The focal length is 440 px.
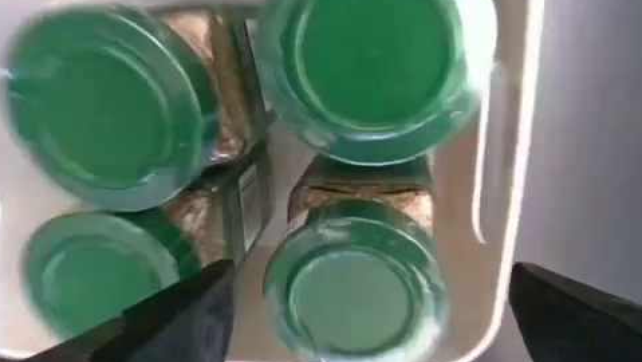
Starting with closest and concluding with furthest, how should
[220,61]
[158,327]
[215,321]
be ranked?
1. [158,327]
2. [215,321]
3. [220,61]

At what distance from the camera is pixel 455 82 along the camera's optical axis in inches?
3.44

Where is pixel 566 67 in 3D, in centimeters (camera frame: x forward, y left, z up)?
(18.6, -10.6, 4.9)

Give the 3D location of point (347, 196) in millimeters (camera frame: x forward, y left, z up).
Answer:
(111, -7, -4)

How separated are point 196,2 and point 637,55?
189mm

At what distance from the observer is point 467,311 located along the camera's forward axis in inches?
5.64

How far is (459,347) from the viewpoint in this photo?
0.141 metres

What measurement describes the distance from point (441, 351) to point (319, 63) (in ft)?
0.351

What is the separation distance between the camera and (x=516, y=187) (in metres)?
0.126

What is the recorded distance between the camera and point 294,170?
0.660 feet

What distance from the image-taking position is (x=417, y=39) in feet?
0.278

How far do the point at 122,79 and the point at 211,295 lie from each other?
0.161 feet

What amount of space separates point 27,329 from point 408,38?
177 mm

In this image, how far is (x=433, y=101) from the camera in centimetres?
8.9

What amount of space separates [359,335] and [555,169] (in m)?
0.143

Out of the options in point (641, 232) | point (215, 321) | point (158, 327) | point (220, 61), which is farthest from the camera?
point (641, 232)

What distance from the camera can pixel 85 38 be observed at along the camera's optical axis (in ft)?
0.302

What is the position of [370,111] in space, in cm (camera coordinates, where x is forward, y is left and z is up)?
(9.1, -1.0, 1.4)

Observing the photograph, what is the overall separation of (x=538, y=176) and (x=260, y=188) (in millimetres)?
129

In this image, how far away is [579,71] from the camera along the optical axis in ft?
0.609

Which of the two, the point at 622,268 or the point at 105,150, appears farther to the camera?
the point at 622,268

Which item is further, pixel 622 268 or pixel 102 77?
pixel 622 268

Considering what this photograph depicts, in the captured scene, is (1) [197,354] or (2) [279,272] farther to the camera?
(2) [279,272]
